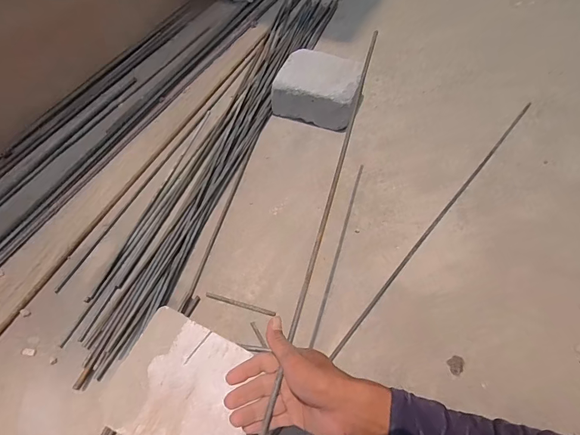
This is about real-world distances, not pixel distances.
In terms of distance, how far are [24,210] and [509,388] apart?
0.99 meters

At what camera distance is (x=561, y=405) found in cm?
58.7

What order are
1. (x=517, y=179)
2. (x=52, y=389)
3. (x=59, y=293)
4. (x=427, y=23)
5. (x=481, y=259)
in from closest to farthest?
(x=52, y=389), (x=59, y=293), (x=481, y=259), (x=517, y=179), (x=427, y=23)

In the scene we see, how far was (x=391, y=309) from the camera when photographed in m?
0.65

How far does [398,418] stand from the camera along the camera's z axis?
0.34 metres

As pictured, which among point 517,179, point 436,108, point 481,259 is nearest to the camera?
point 481,259

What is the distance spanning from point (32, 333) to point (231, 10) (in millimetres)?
1229

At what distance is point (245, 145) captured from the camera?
87.0cm

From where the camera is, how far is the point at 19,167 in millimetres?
837

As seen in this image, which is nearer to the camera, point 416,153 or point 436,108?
point 416,153

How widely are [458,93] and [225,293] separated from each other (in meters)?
0.82

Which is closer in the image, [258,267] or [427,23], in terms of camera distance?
[258,267]

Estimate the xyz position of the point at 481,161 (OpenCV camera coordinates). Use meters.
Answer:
(0.439, -0.129, 0.867)

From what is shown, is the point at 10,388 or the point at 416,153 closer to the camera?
the point at 10,388

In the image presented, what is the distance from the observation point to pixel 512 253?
74.9 centimetres

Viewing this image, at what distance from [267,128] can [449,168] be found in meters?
0.44

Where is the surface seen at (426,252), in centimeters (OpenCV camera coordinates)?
(25.7, 6.8, 70.7)

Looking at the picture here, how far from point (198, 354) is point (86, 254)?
1.225ft

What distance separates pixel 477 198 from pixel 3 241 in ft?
3.31

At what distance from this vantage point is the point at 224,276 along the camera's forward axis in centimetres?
68.0

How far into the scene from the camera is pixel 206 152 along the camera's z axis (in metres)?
0.87

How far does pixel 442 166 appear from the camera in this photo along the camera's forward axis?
2.811 ft

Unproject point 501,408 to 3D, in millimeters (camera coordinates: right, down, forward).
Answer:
(321, 293, 578)
